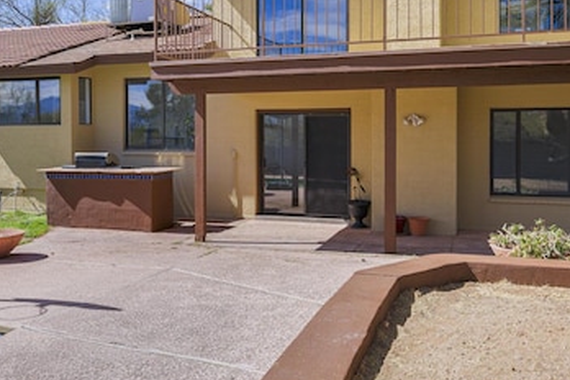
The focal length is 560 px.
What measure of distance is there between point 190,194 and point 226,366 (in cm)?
804

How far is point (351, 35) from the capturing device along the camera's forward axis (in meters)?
10.4

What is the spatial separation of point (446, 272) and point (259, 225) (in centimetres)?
554

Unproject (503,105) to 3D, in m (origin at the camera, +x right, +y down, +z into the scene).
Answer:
(4.00, -1.55, 10.29)

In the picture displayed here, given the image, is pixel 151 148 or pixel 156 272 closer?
pixel 156 272

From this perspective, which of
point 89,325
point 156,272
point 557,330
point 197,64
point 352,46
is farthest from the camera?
point 352,46

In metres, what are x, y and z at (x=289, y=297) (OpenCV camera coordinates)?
(0.04, 1.14, 6.10)

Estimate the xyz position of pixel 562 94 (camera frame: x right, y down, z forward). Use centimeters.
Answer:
(493, -171, 1000)

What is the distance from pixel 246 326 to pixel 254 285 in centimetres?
144

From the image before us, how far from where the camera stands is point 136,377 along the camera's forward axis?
13.3ft

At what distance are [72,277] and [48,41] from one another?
34.1 ft

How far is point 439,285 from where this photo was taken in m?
5.76

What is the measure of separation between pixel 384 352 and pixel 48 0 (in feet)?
93.7

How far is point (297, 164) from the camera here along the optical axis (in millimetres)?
11533

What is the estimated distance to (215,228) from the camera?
34.6ft

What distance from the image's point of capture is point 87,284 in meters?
6.66

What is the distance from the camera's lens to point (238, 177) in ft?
38.3

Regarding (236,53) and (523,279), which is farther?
(236,53)

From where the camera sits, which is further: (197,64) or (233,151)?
(233,151)

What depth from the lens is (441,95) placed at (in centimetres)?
995

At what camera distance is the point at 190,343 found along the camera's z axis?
4730 mm

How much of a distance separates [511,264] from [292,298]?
7.43 ft

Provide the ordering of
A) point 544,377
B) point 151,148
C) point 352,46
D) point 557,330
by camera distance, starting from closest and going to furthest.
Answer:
1. point 544,377
2. point 557,330
3. point 352,46
4. point 151,148
